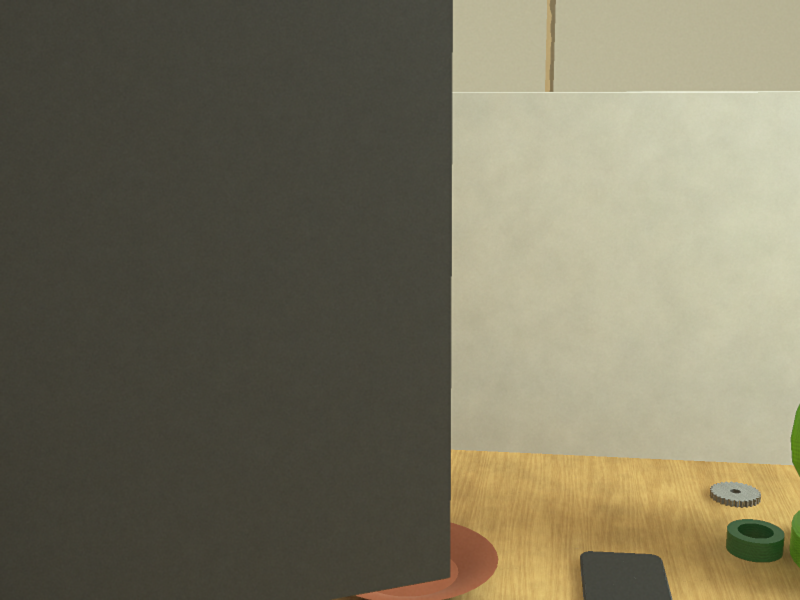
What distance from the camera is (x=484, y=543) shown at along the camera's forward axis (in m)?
0.960

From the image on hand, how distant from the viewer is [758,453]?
147.1 cm

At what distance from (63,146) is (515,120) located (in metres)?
0.977

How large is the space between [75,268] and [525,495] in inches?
27.16

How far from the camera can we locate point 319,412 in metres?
0.576

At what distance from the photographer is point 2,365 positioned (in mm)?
515

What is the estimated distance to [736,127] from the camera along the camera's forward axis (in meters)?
1.374

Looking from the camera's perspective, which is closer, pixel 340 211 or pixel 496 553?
pixel 340 211

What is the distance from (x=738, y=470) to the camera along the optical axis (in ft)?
3.816

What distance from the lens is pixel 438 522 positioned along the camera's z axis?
2.023 ft

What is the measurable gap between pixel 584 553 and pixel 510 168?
0.622m

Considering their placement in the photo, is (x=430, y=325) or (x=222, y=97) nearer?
(x=222, y=97)

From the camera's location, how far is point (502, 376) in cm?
149.7

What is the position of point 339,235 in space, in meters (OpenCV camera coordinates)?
(-0.032, -0.034, 0.558)

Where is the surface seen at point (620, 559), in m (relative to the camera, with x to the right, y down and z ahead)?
(0.198, 0.233, 0.947)

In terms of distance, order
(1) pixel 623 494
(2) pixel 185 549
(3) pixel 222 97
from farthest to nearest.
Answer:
1. (1) pixel 623 494
2. (2) pixel 185 549
3. (3) pixel 222 97

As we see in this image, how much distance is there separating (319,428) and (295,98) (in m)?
0.178

